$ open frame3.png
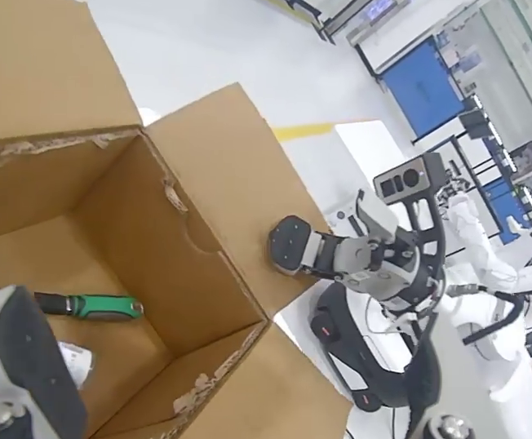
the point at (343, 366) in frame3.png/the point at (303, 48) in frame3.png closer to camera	The point at (343, 366) in frame3.png.
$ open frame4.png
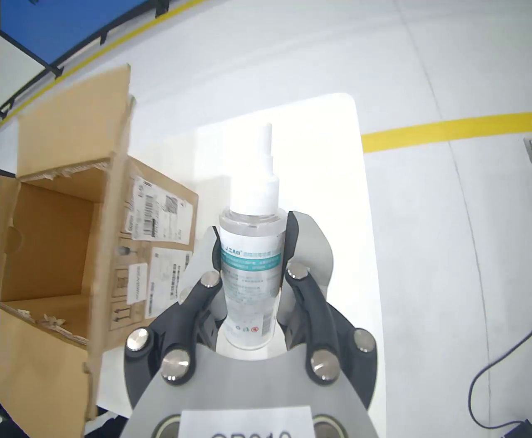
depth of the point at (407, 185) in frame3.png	1.4 ft.
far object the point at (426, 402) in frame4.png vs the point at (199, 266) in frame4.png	The point at (426, 402) in frame4.png.
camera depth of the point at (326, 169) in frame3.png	10.9 ft.
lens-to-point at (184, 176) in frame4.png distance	1.3 ft.
